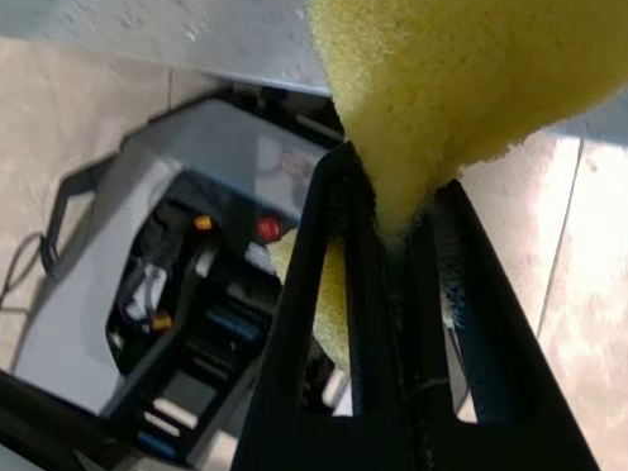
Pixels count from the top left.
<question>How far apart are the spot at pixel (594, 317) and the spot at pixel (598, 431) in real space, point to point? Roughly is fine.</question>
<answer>169mm</answer>
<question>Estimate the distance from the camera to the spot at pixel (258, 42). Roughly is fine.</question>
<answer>285mm</answer>
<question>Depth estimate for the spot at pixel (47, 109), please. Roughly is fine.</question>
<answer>1299mm</answer>
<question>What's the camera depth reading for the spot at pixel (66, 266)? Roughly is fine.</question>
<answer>1093mm</answer>
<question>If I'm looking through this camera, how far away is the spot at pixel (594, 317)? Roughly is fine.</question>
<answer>1110mm</answer>
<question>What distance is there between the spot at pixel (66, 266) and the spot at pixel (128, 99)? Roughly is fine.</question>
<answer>300mm</answer>
